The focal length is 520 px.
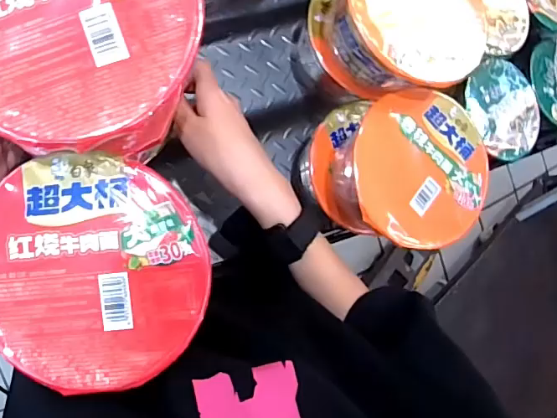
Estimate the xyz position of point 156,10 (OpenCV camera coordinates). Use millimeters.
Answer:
(-62, -106, 257)

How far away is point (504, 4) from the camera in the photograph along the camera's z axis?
575mm

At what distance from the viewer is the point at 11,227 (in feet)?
0.912

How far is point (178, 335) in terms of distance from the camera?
296 mm

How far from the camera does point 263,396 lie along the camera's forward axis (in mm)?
270

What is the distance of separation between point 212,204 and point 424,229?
10.85 inches

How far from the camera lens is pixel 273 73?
0.610 m

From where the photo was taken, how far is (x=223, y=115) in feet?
1.362

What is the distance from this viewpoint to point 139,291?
0.294 metres

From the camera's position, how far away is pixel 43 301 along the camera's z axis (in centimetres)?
28.2

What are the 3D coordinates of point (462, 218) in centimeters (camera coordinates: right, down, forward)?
(17.7, 1.0, 47.1)

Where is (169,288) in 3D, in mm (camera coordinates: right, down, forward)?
(-63, 47, 297)

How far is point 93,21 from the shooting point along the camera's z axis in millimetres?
247
